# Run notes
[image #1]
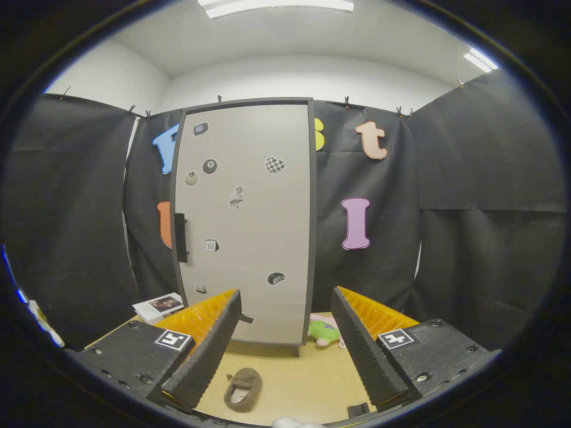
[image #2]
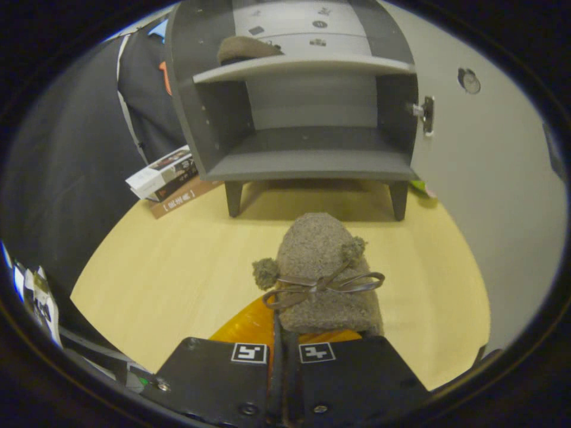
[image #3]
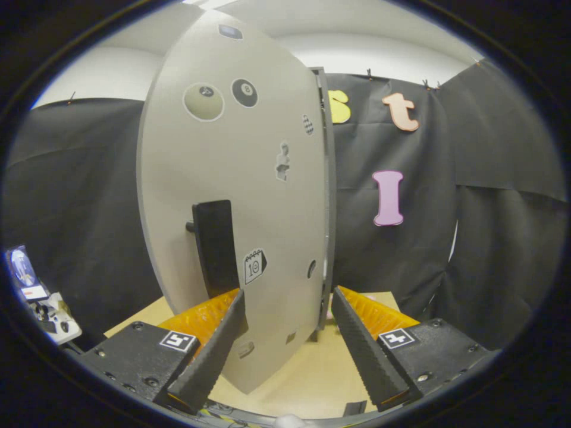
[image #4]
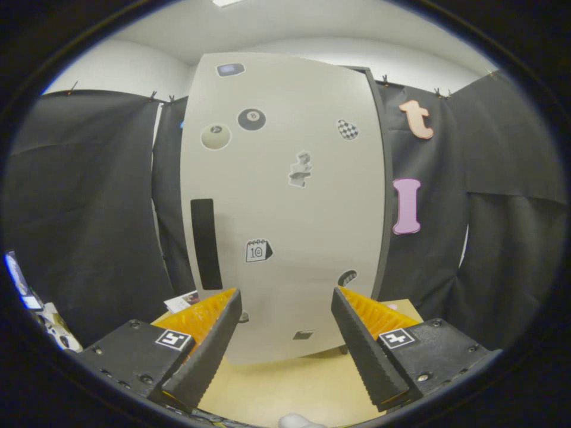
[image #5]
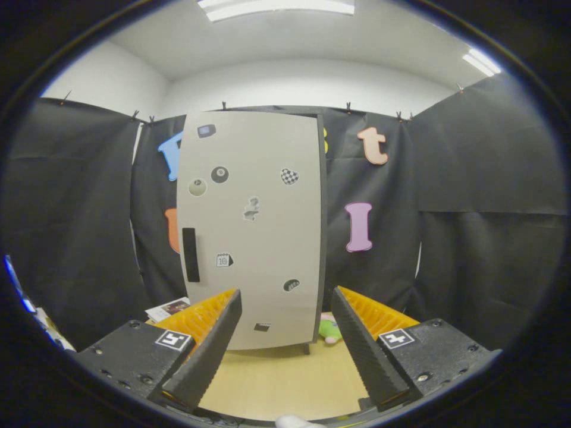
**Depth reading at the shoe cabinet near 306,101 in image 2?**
Somewhere near 43.1 centimetres.

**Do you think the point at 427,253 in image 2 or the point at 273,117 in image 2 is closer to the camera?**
The point at 427,253 in image 2 is closer.

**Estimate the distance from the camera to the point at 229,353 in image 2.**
I'd estimate 5.9 centimetres.

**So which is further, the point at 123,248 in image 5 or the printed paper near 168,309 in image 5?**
The point at 123,248 in image 5 is deeper.

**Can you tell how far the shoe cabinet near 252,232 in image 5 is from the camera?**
That's 47.5 centimetres.

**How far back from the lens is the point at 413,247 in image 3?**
The depth is 89.9 centimetres.

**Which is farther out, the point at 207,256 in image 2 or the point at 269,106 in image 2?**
The point at 269,106 in image 2 is deeper.

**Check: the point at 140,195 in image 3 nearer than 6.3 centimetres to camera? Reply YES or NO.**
NO

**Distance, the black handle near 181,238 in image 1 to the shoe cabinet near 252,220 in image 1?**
About 21.2 centimetres.

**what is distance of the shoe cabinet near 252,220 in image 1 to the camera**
Looks like 46.9 centimetres.

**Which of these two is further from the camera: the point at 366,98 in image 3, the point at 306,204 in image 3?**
The farther one is the point at 366,98 in image 3.

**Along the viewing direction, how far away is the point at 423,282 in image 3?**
Approximately 90.3 centimetres.

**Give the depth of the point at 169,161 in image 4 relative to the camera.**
Around 98.6 centimetres.

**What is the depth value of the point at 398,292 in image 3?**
Roughly 96.1 centimetres.

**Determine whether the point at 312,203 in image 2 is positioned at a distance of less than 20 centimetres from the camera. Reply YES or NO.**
NO

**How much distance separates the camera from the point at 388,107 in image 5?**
I'd say 107.8 centimetres.

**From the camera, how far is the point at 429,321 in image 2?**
17.3 centimetres, roughly.

